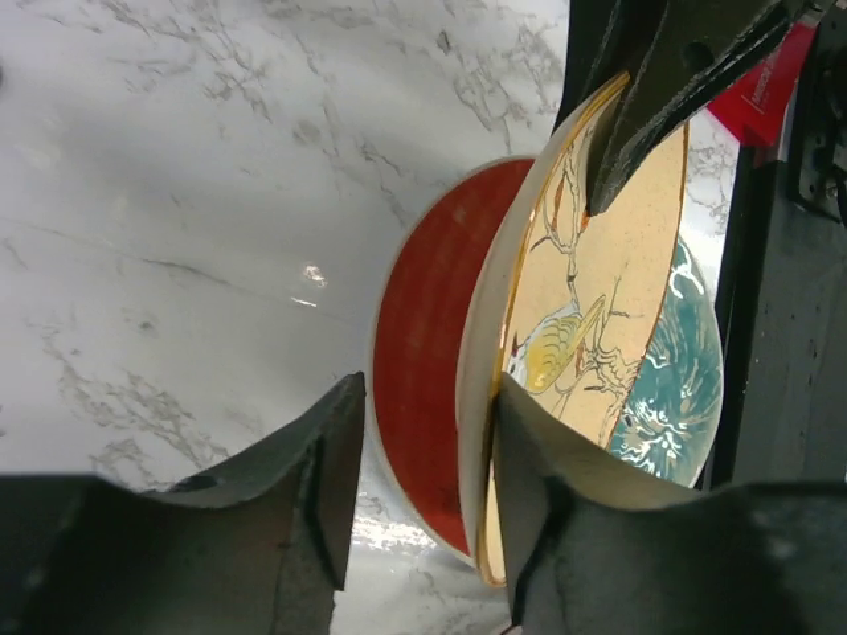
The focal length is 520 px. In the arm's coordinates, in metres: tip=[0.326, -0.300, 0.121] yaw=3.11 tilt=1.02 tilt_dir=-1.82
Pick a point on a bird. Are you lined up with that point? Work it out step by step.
Bird: at (539, 360)
Spot straight below the gripper: (354, 380)
Gap right in the picture ≈ 0.058 m
Gap up in the picture ≈ 0.008 m
Picture right, in the arm's axes = (cos(yaw), sin(yaw)) = (cos(3.11), sin(3.11)) = (-1.000, 0.032)
Picture up, in the arm's axes = (-sin(yaw), cos(yaw)) = (-0.032, -1.000)
Move = gap right × picture right + gap up × picture up = 0.058 × (-1.000, 0.032) + 0.008 × (-0.032, -1.000) = (-0.058, -0.006) m
New position = tip + move = (0.326, -0.300) + (-0.058, -0.006) = (0.268, -0.306) m
Distance to move = √((-0.058)² + (-0.006)²) = 0.058 m
Lined up (within 0.02 m)? 0.058 ≥ 0.02, so no
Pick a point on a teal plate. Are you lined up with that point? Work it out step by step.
Teal plate: at (666, 429)
Spot straight below the gripper: (354, 380)
Gap right in the picture ≈ 0.180 m
Gap up in the picture ≈ -0.029 m
Picture right, in the arm's axes = (cos(yaw), sin(yaw)) = (cos(3.11), sin(3.11)) = (-1.000, 0.032)
Picture up, in the arm's axes = (-sin(yaw), cos(yaw)) = (-0.032, -1.000)
Move = gap right × picture right + gap up × picture up = 0.180 × (-1.000, 0.032) + (-0.029) × (-0.032, -1.000) = (-0.179, 0.035) m
New position = tip + move = (0.326, -0.300) + (-0.179, 0.035) = (0.147, -0.265) m
Distance to move = √((-0.179)² + 0.035²) = 0.182 m
Lined up (within 0.02 m)? 0.182 ≥ 0.02, so no
